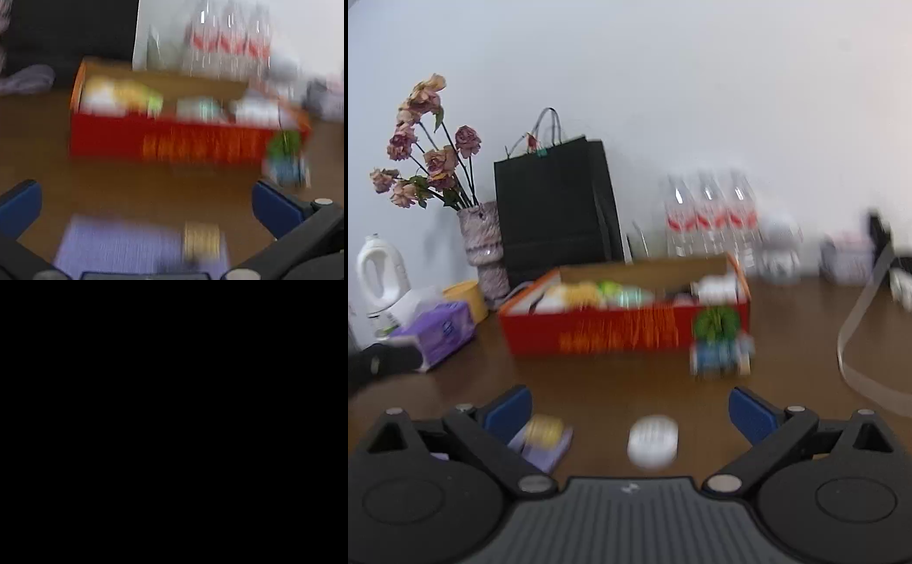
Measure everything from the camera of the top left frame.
Camera-to-pixel (x=290, y=50) range? (in cm) Roughly is fine. Just the number. 74
Looking at this photo, what's the depth of the small potted plant toy at (x=284, y=159)? (in cm) Roughly is fine. Just the number. 44
Is pixel (x=158, y=51) further away from the camera than the red cardboard box at (x=184, y=144)? Yes.
Please identify which of pixel (x=53, y=129) and pixel (x=334, y=157) is nearest the camera. pixel (x=53, y=129)
